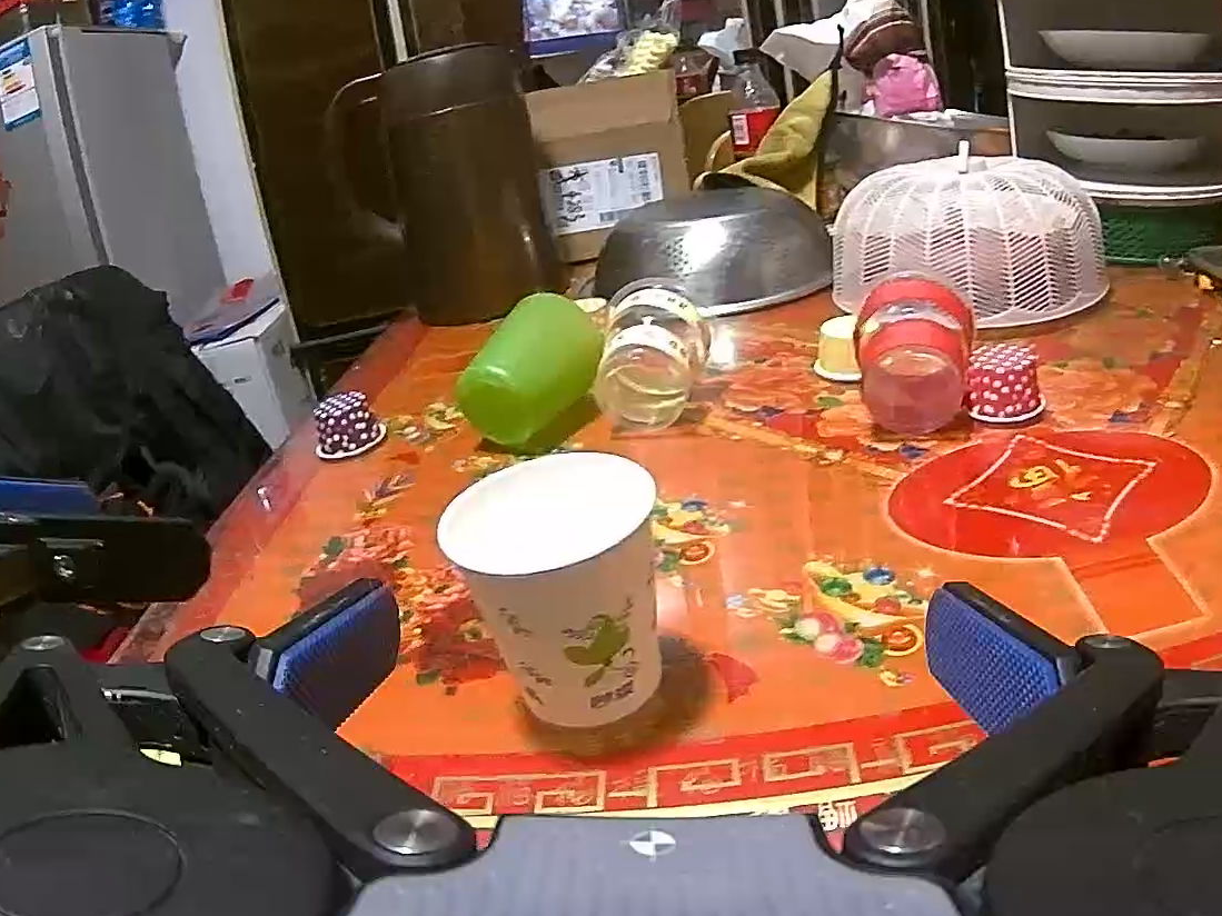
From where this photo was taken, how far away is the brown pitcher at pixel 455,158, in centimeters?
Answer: About 68.7 cm.
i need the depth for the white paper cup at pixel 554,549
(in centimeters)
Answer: About 23.2 cm.
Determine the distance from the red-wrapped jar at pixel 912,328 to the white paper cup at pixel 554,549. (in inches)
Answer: About 9.4 in.
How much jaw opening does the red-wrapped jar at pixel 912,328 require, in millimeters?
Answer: About 57 mm.
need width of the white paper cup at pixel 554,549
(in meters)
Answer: About 0.054 m.
